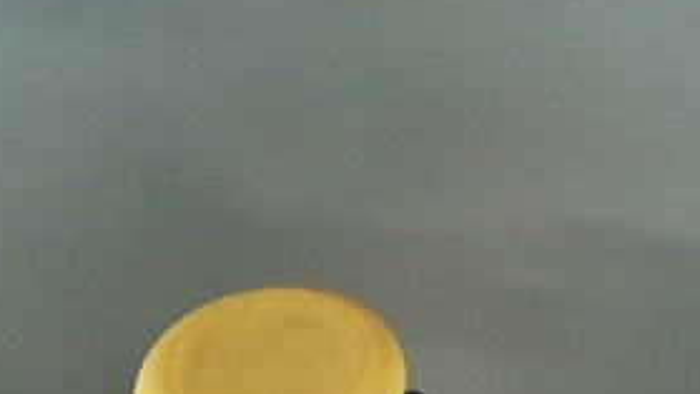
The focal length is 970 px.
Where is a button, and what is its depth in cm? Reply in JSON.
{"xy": [272, 385], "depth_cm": 14.1}
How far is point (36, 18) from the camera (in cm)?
25.4
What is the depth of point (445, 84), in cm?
23.6
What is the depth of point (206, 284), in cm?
25.8
